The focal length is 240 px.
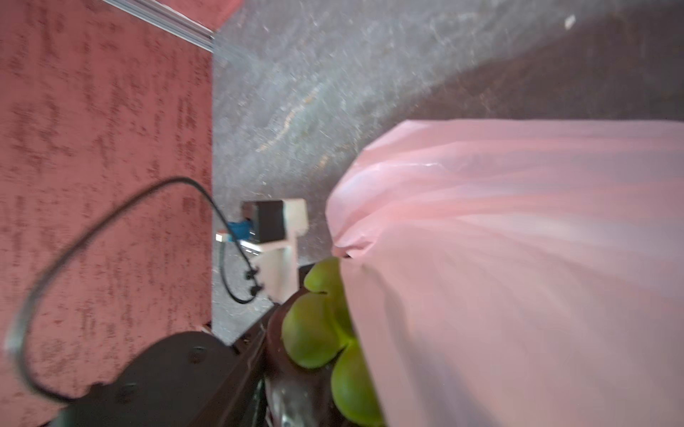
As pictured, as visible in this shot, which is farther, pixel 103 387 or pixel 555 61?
pixel 555 61

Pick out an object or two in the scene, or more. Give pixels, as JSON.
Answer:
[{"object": "bumpy green fruit", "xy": [314, 329]}]

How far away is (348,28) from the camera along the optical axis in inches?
12.80

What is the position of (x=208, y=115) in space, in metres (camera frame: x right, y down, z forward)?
(-0.361, -0.240, 0.670)

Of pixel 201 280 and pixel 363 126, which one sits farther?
pixel 201 280

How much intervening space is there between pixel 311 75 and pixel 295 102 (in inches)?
1.88

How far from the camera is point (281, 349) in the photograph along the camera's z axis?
0.258 feet

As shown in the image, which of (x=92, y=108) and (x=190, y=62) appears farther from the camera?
(x=190, y=62)

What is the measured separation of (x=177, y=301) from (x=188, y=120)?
1.439 ft

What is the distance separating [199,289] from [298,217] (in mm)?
594

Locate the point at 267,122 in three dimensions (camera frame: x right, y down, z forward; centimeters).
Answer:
(-13.2, -14.8, 45.1)

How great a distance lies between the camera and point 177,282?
1.997 feet

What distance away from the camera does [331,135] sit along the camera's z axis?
0.345 meters

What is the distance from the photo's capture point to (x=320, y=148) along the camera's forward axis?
0.360m

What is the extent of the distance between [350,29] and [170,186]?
54.5cm

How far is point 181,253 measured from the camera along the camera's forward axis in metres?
0.618

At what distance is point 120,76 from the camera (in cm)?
52.7

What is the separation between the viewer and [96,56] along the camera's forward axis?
49.8 centimetres
